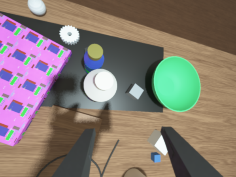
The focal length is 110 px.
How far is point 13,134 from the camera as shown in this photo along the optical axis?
25.4 centimetres

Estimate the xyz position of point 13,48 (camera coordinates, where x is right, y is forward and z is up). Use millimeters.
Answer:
(-248, 273, 94)

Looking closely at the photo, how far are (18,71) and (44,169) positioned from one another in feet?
0.805

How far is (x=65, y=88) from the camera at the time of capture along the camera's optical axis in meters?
0.316

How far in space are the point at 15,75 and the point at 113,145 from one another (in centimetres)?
30.4

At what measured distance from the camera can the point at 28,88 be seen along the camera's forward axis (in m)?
0.272

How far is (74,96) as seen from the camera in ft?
1.048

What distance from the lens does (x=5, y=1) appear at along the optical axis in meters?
0.305

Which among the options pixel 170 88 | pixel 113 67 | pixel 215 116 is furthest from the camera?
pixel 215 116

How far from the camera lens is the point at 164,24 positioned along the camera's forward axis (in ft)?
4.075

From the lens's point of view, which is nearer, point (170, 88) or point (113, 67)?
point (113, 67)

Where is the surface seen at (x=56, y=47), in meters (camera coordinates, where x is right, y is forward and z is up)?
(-0.160, 0.299, 0.106)

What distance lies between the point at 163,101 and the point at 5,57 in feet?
1.427

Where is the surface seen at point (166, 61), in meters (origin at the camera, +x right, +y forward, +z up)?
(0.153, 0.358, 0.086)

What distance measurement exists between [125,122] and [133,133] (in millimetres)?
42

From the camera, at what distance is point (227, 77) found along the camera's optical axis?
0.490 metres

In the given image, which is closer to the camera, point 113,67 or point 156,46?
point 113,67

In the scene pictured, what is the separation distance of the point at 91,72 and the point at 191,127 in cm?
40.8

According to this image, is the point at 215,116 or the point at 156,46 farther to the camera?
the point at 215,116

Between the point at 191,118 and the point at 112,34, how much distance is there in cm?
40.8

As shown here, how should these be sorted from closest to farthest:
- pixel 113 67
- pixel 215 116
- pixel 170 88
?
pixel 113 67 < pixel 170 88 < pixel 215 116

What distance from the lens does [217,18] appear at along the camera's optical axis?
58.41 inches

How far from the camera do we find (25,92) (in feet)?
0.883
